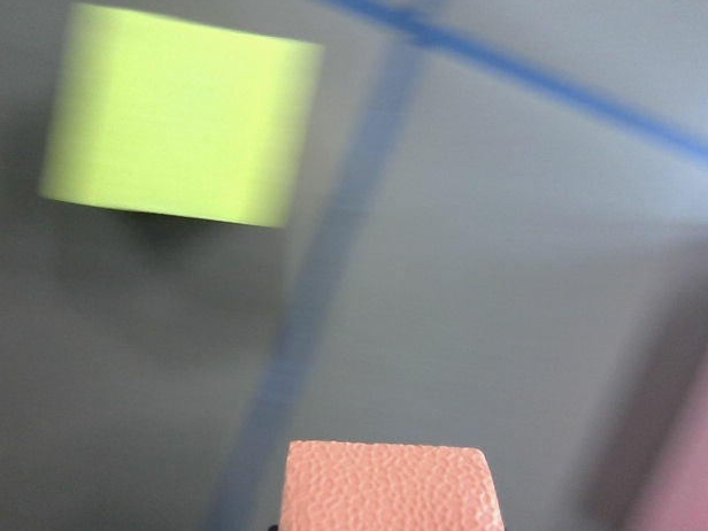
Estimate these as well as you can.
- Which one is more distant from the lens: the spot at pixel (614, 289) or the spot at pixel (317, 27)?
- The spot at pixel (614, 289).
- Is the spot at pixel (669, 324) or is the spot at pixel (240, 301) the farther one from the camera?
- The spot at pixel (669, 324).
- What depth does the camera see the spot at pixel (177, 347) at? No need to be exact. Say it as you would aloud.
- Twenty-four centimetres.
- Judging from the image, how far is the spot at pixel (349, 436) from the spot at pixel (669, 324)? No need to be exact. Say it as you would aloud.
- Twenty centimetres.
- camera to the spot at pixel (667, 45) distance pls
No need to be exact. Say it as you would aloud.
- Twenty-seven centimetres.
- Need depth of the spot at pixel (349, 436) from the camera. No need to be exact. Say it as you would aloud.
- Twenty-seven centimetres.
